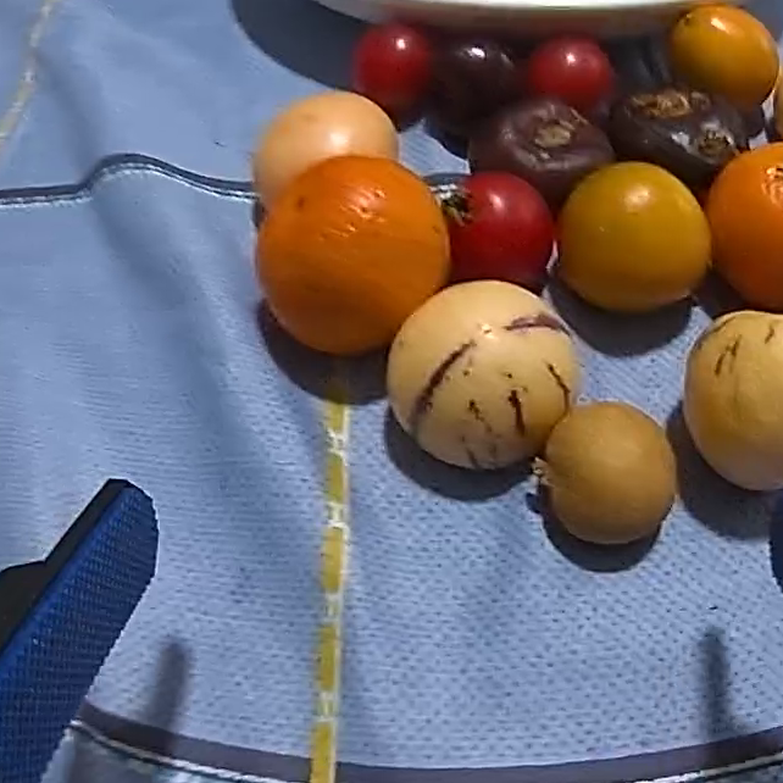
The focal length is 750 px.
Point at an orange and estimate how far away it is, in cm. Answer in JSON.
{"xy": [353, 249], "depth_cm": 16.0}
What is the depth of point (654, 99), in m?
0.218
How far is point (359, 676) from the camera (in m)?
0.130
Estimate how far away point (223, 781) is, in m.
0.115
